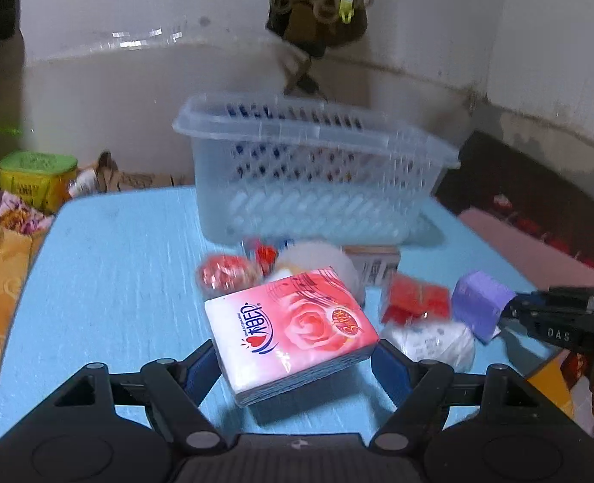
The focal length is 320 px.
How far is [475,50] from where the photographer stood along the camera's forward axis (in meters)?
1.041

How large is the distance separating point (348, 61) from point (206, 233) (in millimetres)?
952

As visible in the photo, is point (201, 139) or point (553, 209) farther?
point (553, 209)

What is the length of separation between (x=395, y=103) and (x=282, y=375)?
121.3 centimetres

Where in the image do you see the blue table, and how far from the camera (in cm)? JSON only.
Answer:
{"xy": [116, 278], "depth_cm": 24.2}

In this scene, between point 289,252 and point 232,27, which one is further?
point 232,27

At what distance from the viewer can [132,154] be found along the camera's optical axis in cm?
92.8

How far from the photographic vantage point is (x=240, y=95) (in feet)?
1.217

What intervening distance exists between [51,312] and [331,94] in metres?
1.055

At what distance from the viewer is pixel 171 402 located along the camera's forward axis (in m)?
0.072

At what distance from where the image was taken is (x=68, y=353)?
168 mm

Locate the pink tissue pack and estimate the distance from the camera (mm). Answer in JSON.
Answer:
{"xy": [290, 330], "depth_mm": 133}

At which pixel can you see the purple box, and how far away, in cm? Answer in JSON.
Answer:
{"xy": [478, 303], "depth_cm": 23.6}

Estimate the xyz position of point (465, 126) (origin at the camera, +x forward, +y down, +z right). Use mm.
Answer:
(1237, -534, 753)

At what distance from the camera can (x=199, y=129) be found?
224 millimetres

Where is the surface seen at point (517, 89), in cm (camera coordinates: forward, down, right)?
(98.7, -66.4, 91.1)

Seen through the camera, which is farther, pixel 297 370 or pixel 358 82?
pixel 358 82

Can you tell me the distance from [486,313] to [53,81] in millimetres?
1183

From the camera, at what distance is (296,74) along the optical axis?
93.9 centimetres

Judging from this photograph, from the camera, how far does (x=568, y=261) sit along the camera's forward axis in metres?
0.683
